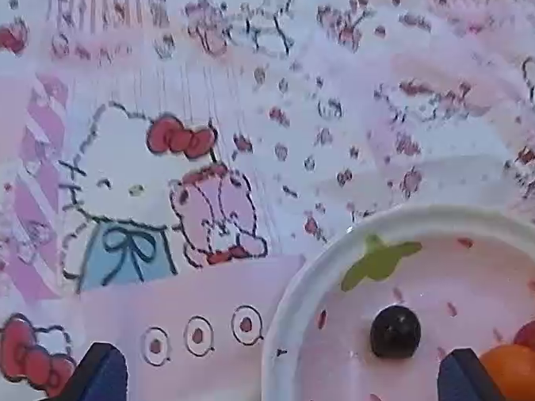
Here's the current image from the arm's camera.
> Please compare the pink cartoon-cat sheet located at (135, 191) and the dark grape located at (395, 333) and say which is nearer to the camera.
dark grape
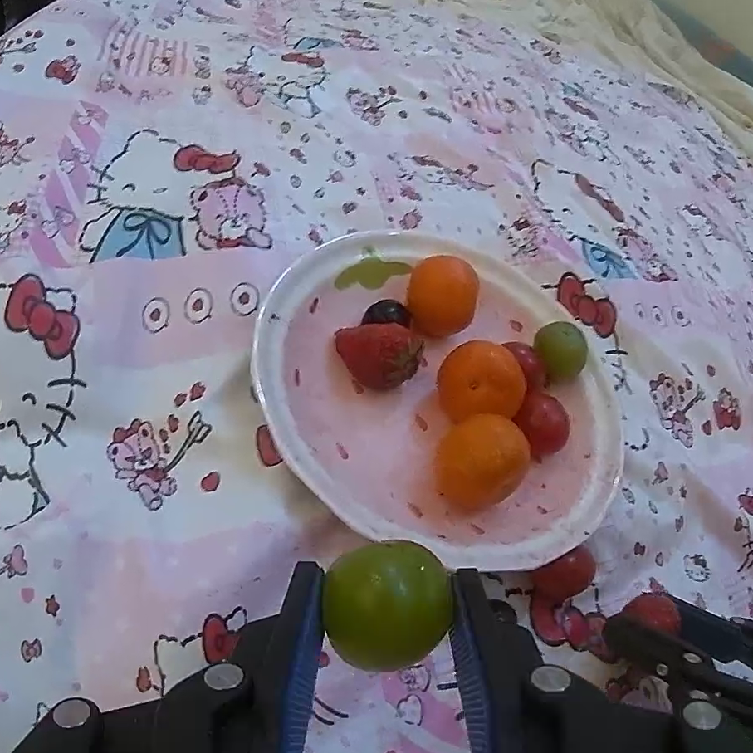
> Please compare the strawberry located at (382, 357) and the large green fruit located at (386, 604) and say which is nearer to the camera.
large green fruit
